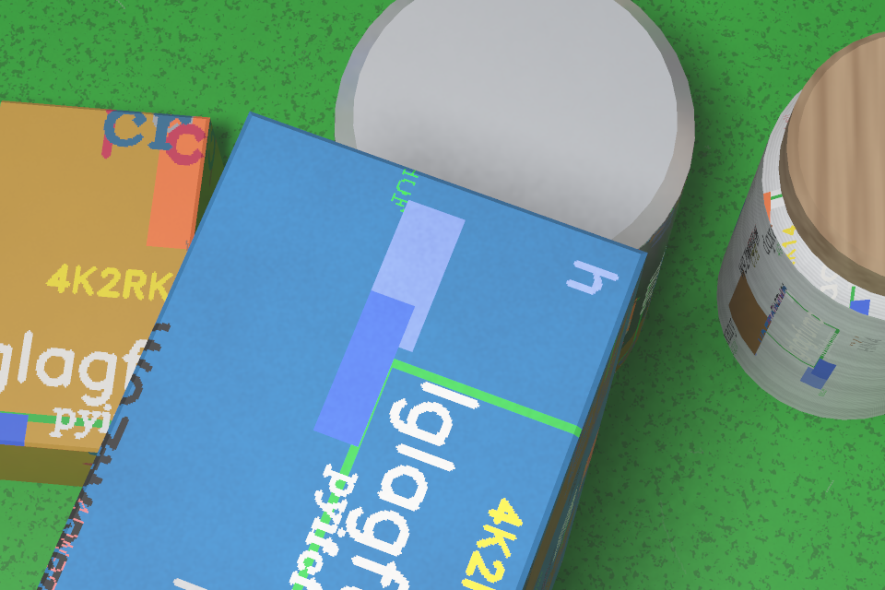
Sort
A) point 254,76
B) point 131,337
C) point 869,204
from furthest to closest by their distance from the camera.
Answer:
point 254,76 > point 131,337 > point 869,204

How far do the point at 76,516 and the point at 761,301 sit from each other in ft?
0.757

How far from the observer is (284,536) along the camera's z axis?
277 millimetres

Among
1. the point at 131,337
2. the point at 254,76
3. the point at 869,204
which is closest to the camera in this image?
the point at 869,204

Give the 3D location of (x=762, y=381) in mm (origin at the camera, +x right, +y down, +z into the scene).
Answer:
(78, 21, 507)

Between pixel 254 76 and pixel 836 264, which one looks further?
pixel 254 76

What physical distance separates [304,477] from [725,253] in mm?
250

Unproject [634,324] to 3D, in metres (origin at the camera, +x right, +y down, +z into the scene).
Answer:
(0.045, 0.007, 0.486)

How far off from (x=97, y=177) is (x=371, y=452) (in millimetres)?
230

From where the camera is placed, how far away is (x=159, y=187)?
492 mm

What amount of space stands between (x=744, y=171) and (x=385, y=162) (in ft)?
0.847

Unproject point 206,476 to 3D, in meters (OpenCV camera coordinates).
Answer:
(-0.032, 0.024, 0.279)

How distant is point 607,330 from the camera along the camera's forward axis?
11.24 inches

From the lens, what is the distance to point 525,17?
1.408 feet

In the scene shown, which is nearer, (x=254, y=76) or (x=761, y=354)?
(x=761, y=354)

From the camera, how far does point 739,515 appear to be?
0.508 metres

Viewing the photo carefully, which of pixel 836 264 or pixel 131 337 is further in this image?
pixel 131 337

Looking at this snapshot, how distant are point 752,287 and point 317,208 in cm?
20.3

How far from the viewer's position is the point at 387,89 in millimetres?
424

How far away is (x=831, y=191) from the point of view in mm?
422

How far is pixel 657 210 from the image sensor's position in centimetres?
41.8

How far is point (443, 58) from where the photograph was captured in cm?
42.6
